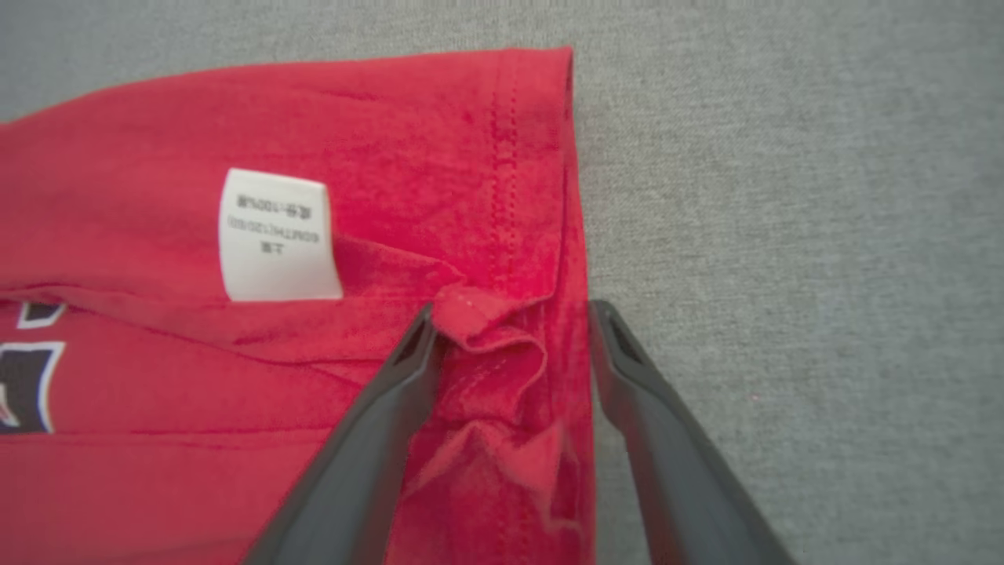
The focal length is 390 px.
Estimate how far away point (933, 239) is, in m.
0.093
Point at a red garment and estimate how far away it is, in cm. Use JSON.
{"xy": [204, 383], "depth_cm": 10.5}
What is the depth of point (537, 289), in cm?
9.9
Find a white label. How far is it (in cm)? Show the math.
Location: (277, 256)
Edge pixels: (219, 235), (330, 233)
Span in pixels = sqrt((330 - 219)^2 + (235 - 233)^2) = 111 px
Real span ≈ 2.6 cm
Depth = focal length * real span / span in pixels = 390 * 2.6 / 111 = 9.1 cm
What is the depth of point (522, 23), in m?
0.128
